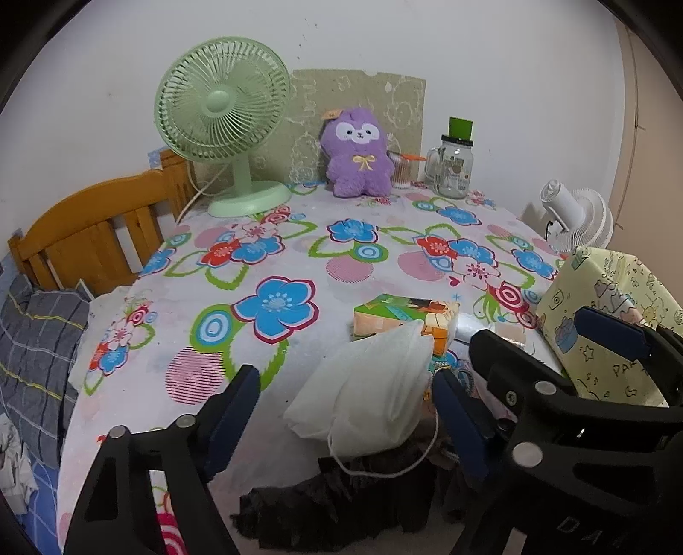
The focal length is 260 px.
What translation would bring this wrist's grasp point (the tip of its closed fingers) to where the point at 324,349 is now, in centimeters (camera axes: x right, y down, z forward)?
(-1.6, 0.7, 8.2)

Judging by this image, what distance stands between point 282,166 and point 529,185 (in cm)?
78.4

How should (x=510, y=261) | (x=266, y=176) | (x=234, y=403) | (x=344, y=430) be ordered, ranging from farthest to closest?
(x=266, y=176) → (x=510, y=261) → (x=344, y=430) → (x=234, y=403)

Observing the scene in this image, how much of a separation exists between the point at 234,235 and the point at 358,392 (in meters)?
0.341

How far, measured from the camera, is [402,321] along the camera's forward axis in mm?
175

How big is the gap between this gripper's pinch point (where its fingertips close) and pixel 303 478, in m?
0.079

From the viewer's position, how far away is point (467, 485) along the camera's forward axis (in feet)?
0.299

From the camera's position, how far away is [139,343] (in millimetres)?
204

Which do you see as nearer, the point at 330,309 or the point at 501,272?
the point at 330,309

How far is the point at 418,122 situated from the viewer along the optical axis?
0.528m

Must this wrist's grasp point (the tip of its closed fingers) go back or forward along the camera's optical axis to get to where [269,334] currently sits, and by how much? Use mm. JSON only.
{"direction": "forward", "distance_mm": 92}

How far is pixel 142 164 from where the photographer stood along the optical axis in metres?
0.448

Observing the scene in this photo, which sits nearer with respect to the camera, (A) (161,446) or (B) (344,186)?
(A) (161,446)

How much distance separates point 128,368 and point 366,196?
0.486m

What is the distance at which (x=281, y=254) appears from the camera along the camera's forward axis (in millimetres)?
326

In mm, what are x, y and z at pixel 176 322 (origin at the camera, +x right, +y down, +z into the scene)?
(-171, 25, 229)

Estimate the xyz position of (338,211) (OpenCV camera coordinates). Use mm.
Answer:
(-10, -149, 435)

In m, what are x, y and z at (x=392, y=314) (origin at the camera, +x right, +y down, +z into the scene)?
(0.034, 0.011, 0.182)

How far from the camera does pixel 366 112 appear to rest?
0.481 metres

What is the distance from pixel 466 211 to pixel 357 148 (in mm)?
249

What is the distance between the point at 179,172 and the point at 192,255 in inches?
11.98

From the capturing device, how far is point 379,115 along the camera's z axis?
50.9cm

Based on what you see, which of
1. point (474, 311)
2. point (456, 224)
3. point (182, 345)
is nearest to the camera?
point (182, 345)

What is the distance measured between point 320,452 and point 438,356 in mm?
102

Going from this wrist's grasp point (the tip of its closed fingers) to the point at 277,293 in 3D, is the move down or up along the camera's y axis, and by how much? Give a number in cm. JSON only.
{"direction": "up", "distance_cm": 4.0}

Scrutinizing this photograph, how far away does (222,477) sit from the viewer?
0.416 ft

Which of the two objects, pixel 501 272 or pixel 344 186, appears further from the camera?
pixel 344 186
